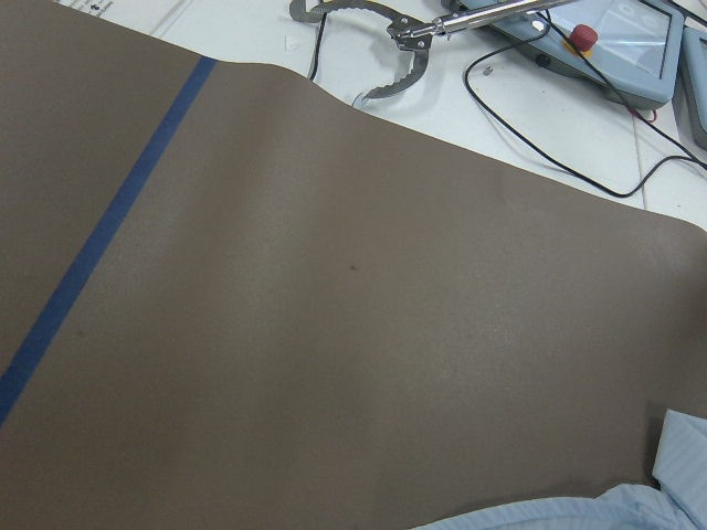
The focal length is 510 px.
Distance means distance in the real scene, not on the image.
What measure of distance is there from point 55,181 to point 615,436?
308 millimetres

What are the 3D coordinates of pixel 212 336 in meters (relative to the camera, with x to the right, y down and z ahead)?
(-0.064, 0.031, 0.234)

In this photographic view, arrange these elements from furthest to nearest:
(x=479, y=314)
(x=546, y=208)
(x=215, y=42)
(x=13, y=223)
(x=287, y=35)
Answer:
(x=287, y=35), (x=215, y=42), (x=546, y=208), (x=479, y=314), (x=13, y=223)

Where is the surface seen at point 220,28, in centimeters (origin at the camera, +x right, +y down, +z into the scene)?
(-12.9, -23.2, 49.6)

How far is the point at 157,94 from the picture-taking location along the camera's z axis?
297 millimetres

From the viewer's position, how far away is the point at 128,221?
0.251m

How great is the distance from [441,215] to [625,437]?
0.501 feet

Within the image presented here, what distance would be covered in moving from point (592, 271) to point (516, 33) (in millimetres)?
373

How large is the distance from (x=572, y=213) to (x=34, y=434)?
316 millimetres

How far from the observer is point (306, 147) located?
30.5cm

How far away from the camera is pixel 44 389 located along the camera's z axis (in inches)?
8.08

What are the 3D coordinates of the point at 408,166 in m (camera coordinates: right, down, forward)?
(0.034, -0.063, 0.319)

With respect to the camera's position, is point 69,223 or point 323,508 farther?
point 69,223

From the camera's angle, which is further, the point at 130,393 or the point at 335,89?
the point at 335,89

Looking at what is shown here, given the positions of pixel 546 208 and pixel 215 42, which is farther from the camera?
pixel 215 42

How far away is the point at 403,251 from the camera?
28.6cm

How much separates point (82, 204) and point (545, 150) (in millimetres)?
440

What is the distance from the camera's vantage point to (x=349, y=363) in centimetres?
24.4

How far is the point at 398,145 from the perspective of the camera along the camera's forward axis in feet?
1.070

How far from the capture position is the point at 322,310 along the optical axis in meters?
0.254

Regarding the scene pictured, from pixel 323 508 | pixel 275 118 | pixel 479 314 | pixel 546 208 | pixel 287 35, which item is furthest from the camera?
pixel 287 35

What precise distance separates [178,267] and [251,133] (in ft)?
0.322

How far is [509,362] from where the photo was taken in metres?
0.267
